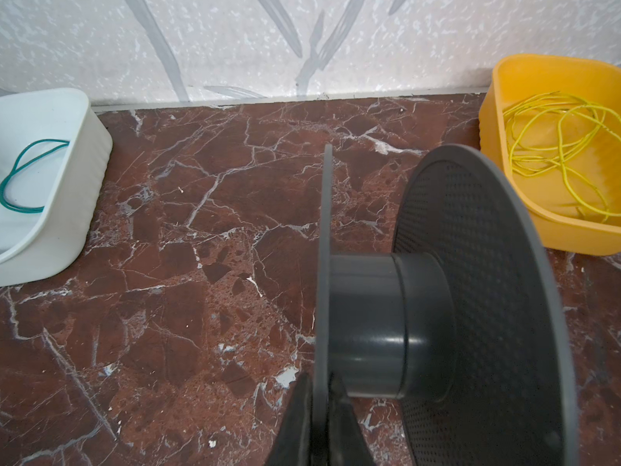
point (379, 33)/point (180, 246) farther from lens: point (379, 33)
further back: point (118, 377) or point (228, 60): point (228, 60)
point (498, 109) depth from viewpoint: 30 cm
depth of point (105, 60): 41 cm
